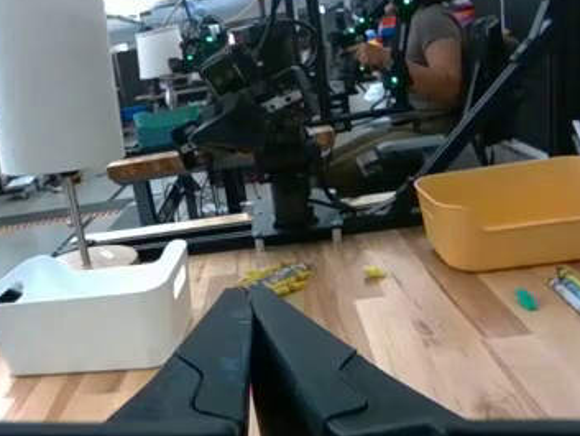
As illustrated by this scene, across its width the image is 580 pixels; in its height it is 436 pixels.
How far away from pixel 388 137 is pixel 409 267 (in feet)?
5.057

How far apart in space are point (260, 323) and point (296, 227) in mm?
675

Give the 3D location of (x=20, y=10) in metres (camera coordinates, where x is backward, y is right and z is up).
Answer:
(-0.534, -0.289, 0.224)

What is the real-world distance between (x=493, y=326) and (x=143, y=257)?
48.3 centimetres

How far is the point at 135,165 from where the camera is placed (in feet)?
5.868

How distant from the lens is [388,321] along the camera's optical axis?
52.6cm

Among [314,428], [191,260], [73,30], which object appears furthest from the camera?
[191,260]

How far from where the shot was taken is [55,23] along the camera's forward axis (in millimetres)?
552

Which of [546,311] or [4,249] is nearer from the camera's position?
[546,311]

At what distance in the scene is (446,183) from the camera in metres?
0.701

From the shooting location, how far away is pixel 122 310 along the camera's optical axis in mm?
460

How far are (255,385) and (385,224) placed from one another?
0.699 meters

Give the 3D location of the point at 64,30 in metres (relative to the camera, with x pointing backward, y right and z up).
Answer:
(-0.560, -0.250, 0.209)

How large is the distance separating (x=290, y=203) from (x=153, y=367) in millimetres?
342

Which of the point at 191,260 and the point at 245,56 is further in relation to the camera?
the point at 191,260

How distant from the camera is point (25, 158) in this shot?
582mm

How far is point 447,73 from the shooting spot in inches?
73.72

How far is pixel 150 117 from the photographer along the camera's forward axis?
81.92 inches

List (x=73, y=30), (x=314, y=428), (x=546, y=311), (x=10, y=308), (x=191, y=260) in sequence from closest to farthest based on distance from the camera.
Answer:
(x=314, y=428) → (x=10, y=308) → (x=546, y=311) → (x=73, y=30) → (x=191, y=260)

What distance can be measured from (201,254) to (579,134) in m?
0.516

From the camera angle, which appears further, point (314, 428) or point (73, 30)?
point (73, 30)

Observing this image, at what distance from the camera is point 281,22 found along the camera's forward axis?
24.97 inches

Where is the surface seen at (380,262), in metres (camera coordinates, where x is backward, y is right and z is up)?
(-0.665, 0.105, -0.053)
